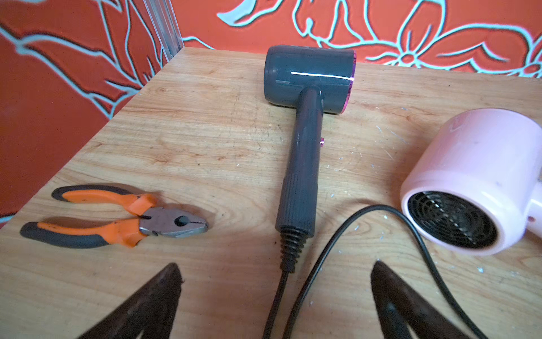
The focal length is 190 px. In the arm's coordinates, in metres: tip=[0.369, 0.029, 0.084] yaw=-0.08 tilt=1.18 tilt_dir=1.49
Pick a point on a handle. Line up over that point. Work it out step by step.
Handle: pixel (296, 215)
Where the gripper would land: (274, 293)
Gap right in the image ≈ 0.018 m
Gap up in the image ≈ 0.047 m
Image right, in the arm's axes = (cos(yaw), sin(yaw)) = (cos(-0.08), sin(-0.08)) = (0.997, -0.080)
Image up, in the arm's axes = (-sin(yaw), cos(yaw)) = (0.080, 0.997)
Move = gap right × image right + gap up × image up = 0.018 × (0.997, -0.080) + 0.047 × (0.080, 0.997) = (0.022, 0.045) m
New position = tip + move = (0.369, 0.029) + (0.022, 0.045) = (0.391, 0.074) m
Length of the move = √(0.022² + 0.045²) = 0.050 m
Already lined up (within 0.02 m)? 0.050 ≥ 0.02, so no
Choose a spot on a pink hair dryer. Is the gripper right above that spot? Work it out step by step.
Pink hair dryer: pixel (471, 188)
Where the gripper would land: (274, 293)
Gap right in the image ≈ 0.134 m
Gap up in the image ≈ 0.048 m
Image right, in the arm's axes = (cos(yaw), sin(yaw)) = (cos(-0.08), sin(-0.08)) = (0.997, -0.080)
Image up, in the arm's axes = (-sin(yaw), cos(yaw)) = (0.080, 0.997)
Move = gap right × image right + gap up × image up = 0.134 × (0.997, -0.080) + 0.048 × (0.080, 0.997) = (0.137, 0.037) m
New position = tip + move = (0.369, 0.029) + (0.137, 0.037) = (0.506, 0.066) m
Length of the move = √(0.137² + 0.037²) = 0.142 m
Lined up (within 0.02 m)? 0.142 ≥ 0.02, so no
